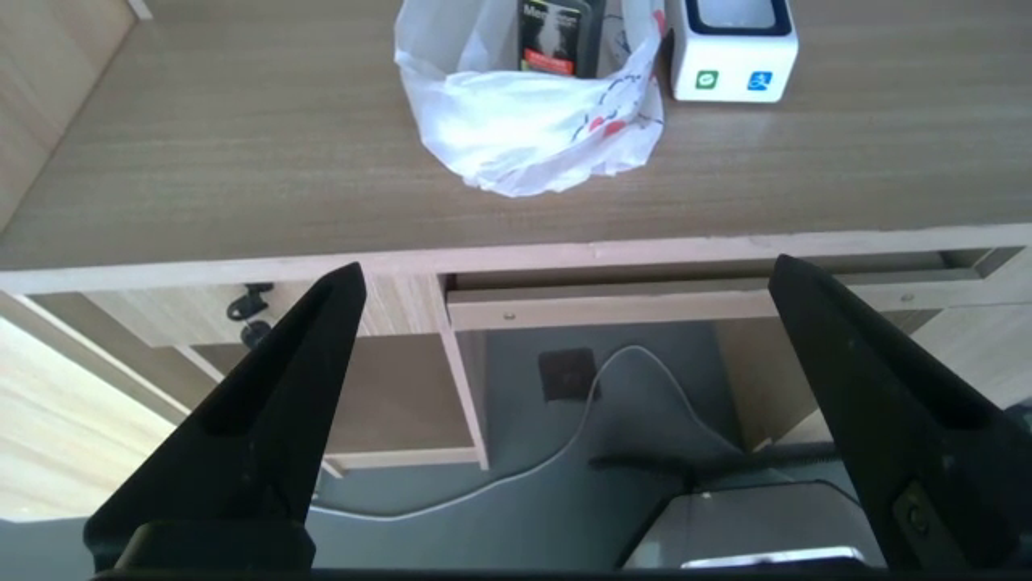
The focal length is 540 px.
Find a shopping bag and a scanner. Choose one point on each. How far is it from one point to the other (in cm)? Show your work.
Shopping bag: at (516, 129), depth: about 36.9 cm
Scanner: at (734, 49), depth: about 43.4 cm
Difference in the image plane: about 19.8 cm
Depth difference = 43.4 - 36.9 = 6.5 cm
Straight-line distance = sqrt(difference in the image plane^2 + depth difference^2) = sqrt(19.8^2 + 6.5^2) = 20.8 cm
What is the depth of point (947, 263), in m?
0.510
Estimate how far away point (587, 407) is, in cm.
105.9
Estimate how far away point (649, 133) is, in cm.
41.0
